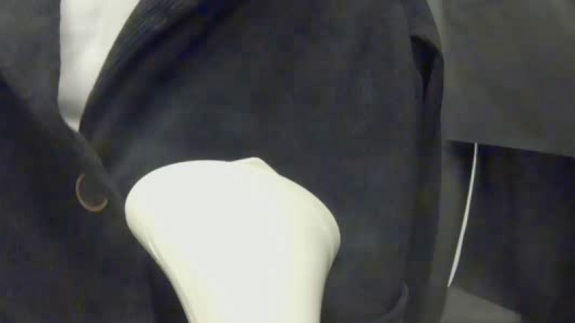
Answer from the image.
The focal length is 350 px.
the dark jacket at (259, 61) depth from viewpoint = 7.4 inches
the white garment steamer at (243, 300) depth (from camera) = 4.2 inches
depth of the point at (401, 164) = 7.7 inches
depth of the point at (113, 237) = 6.0 inches
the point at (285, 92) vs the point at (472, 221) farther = the point at (472, 221)
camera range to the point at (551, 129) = 18.0 inches
